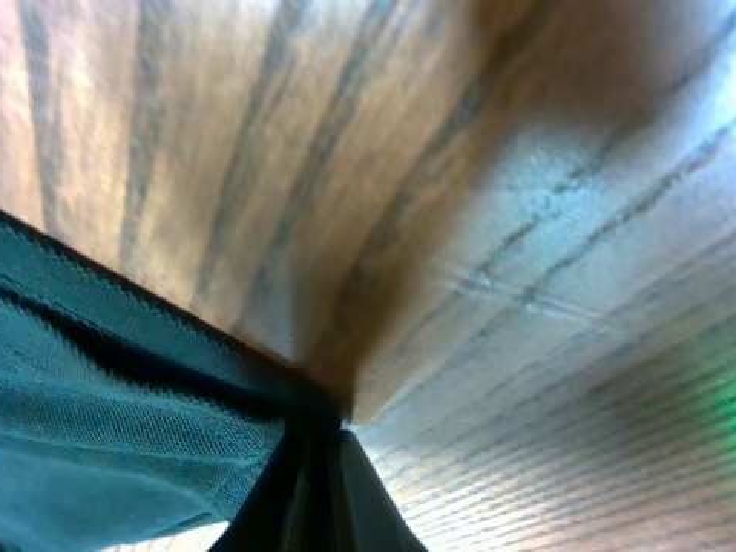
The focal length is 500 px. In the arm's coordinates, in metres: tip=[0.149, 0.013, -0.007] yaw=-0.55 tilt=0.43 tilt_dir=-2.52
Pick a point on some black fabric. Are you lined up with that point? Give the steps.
Black fabric: pixel (57, 422)
Going straight down, the gripper lands at: (321, 432)
Error right in the picture ≈ -0.061 m
Error up in the picture ≈ -0.013 m, after correcting for the viewing angle (in raw pixels, the point is above the landing spot)
Picture right, in the arm's axes = (cos(yaw), sin(yaw)) = (cos(-0.55), sin(-0.55)) = (0.853, -0.523)
Picture up, in the arm's axes = (-sin(yaw), cos(yaw)) = (0.523, 0.853)
Move = error right * picture right + error up * picture up = -0.061 * (0.853, -0.523) + (-0.013) * (0.523, 0.853) = (-0.059, 0.021) m
Goal = tip + move = (0.149, 0.013) + (-0.059, 0.021) = (0.090, 0.034) m
Distance to move = sqrt((-0.059)^2 + 0.021^2) = 0.063 m
Lined up (within 0.02 m)? 0.063 >= 0.02, so no
